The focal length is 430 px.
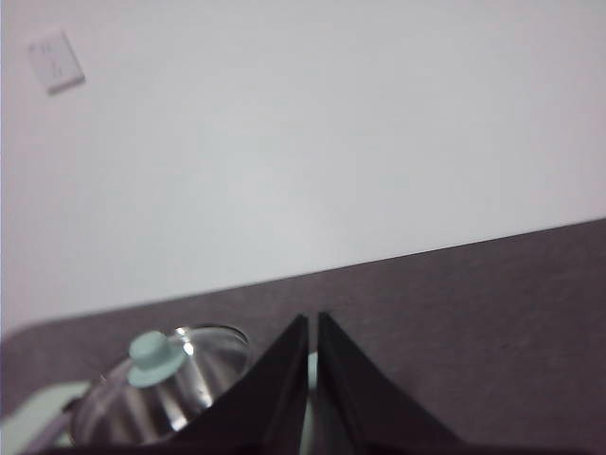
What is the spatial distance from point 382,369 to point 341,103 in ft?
1.390

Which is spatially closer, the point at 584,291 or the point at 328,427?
the point at 328,427

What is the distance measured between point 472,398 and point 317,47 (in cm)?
54.6

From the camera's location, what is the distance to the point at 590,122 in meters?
0.652

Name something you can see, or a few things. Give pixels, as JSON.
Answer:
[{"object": "lid", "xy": [166, 380]}]

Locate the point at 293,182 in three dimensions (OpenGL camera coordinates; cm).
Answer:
(-3.2, 8.0, -77.7)

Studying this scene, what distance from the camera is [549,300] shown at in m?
0.548

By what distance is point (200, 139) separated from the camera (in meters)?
0.779

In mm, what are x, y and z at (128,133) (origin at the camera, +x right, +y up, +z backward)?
(-339, 173, -800)

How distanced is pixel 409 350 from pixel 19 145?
2.728ft

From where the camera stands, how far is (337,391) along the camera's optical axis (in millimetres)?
84

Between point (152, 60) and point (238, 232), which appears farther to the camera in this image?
point (238, 232)

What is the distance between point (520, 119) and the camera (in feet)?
2.193

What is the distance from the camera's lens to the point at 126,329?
0.834m

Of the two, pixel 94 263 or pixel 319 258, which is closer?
pixel 319 258

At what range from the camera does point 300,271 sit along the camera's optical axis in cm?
84.2

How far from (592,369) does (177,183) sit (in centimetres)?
70.2

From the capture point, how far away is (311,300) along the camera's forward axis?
73.0 centimetres
